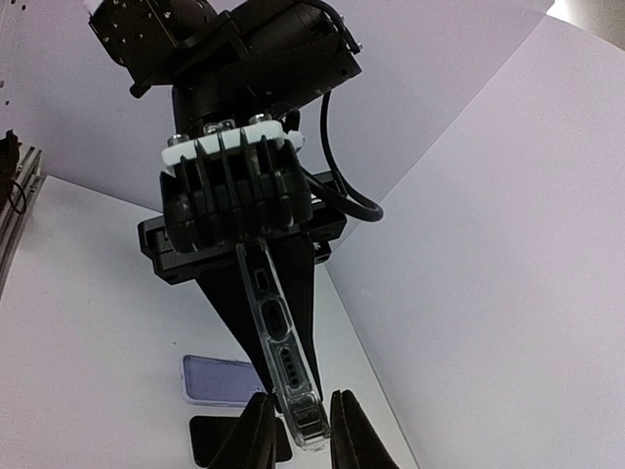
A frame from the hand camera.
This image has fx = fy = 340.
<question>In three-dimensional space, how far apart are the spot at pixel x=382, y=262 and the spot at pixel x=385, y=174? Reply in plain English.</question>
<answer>distance from the spot at pixel x=382, y=262 to the spot at pixel x=385, y=174 is roughly 21.4 cm</answer>
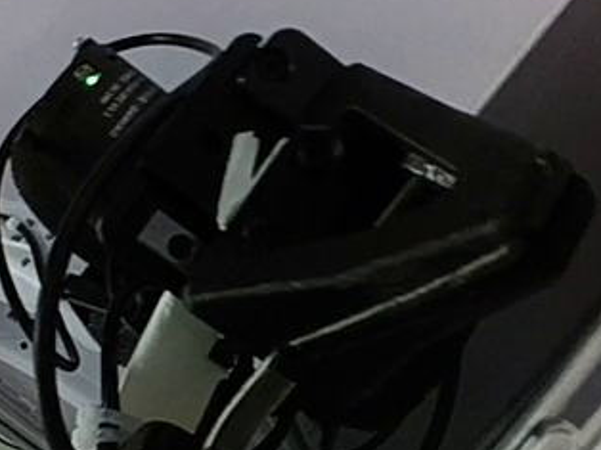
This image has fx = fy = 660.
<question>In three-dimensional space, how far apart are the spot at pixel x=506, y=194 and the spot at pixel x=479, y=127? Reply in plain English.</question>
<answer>distance from the spot at pixel x=506, y=194 to the spot at pixel x=479, y=127 is roughly 2.0 cm</answer>
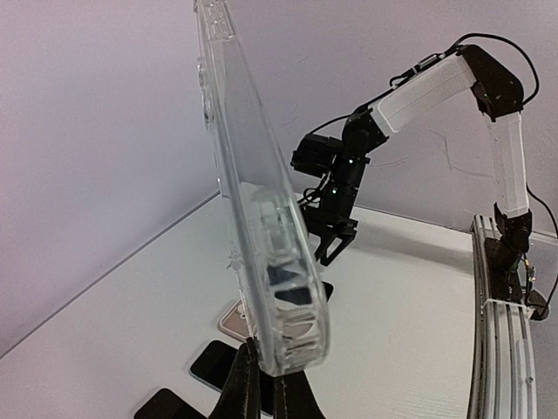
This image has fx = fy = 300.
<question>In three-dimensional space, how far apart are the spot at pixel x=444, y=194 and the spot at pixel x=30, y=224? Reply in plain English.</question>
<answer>distance from the spot at pixel x=444, y=194 to the spot at pixel x=30, y=224 is roughly 92.0 cm</answer>
